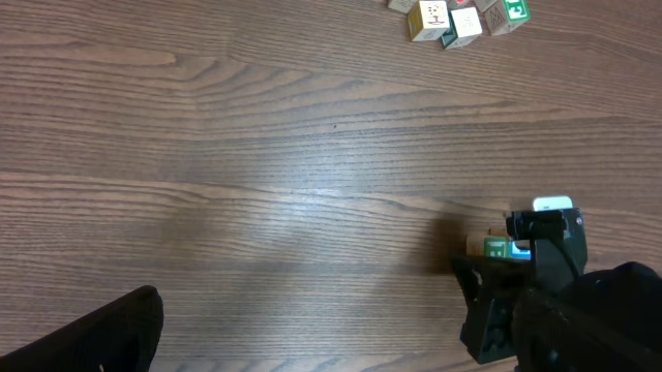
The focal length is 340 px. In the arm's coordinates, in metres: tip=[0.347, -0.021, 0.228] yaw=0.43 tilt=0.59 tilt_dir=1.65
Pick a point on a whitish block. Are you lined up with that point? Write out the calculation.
Whitish block: at (428, 14)
Going straight down, the gripper lands at: (277, 243)
Gap right in the picture ≈ 0.146 m
Gap up in the picture ≈ 0.232 m
Picture right, in the arm's axes = (cos(yaw), sin(yaw)) = (cos(0.43), sin(0.43)) = (0.909, 0.417)
Picture up, in the arm's axes = (-sin(yaw), cos(yaw)) = (-0.417, 0.909)
Move = gap right × picture right + gap up × picture up = 0.146 × (0.909, 0.417) + 0.232 × (-0.417, 0.909) = (0.036, 0.272) m
New position = tip + move = (0.347, -0.021) + (0.036, 0.272) = (0.383, 0.251) m
Length of the move = √(0.036² + 0.272²) = 0.274 m
Lined up (within 0.02 m)? 0.274 ≥ 0.02, so no
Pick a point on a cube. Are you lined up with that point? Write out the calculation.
Cube: at (507, 16)
Going straight down, the gripper lands at: (277, 243)
Gap right in the picture ≈ 0.240 m
Gap up in the picture ≈ 0.244 m
Picture right, in the arm's axes = (cos(yaw), sin(yaw)) = (cos(0.43), sin(0.43)) = (0.909, 0.417)
Picture up, in the arm's axes = (-sin(yaw), cos(yaw)) = (-0.417, 0.909)
Move = gap right × picture right + gap up × picture up = 0.240 × (0.909, 0.417) + 0.244 × (-0.417, 0.909) = (0.116, 0.322) m
New position = tip + move = (0.347, -0.021) + (0.116, 0.322) = (0.463, 0.301) m
Length of the move = √(0.116² + 0.322²) = 0.342 m
Lined up (within 0.02 m)? 0.342 ≥ 0.02, so no
